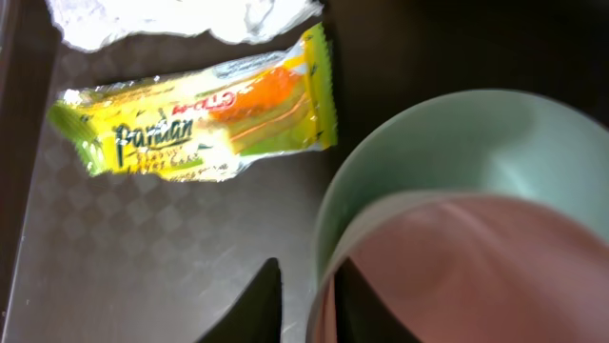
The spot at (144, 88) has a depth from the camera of fifteen centimetres.
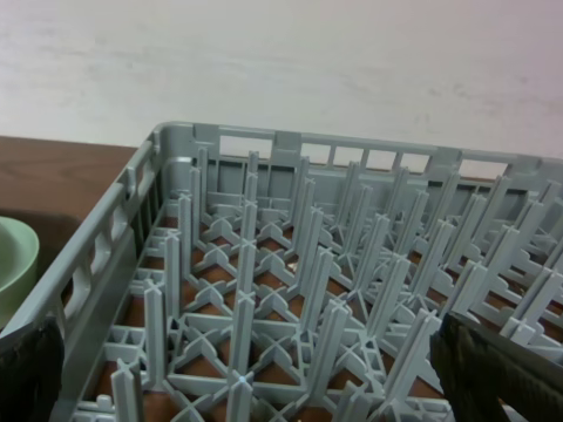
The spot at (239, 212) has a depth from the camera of forty-four centimetres.
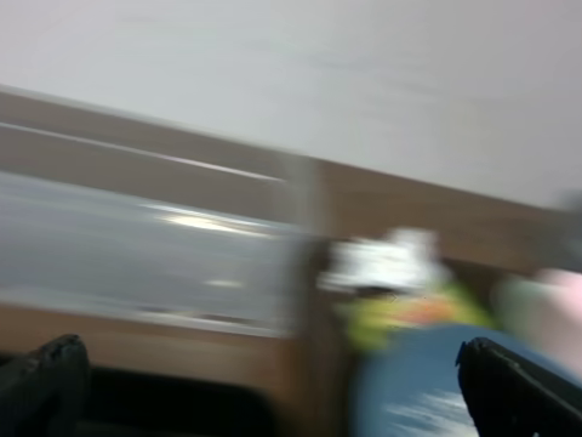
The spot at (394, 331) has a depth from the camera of thirty-three centimetres.
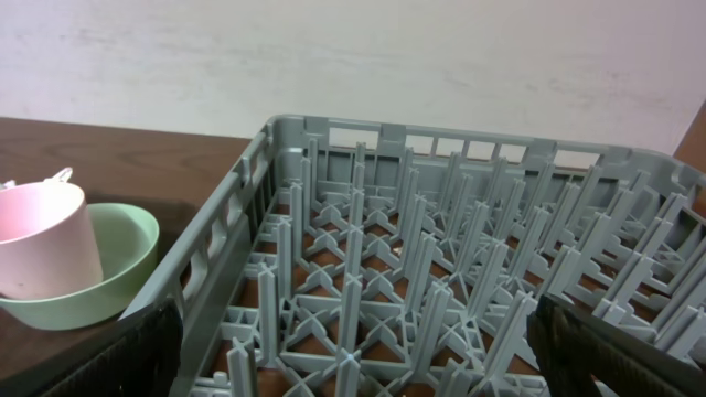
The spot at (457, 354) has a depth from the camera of twenty-seven centimetres.
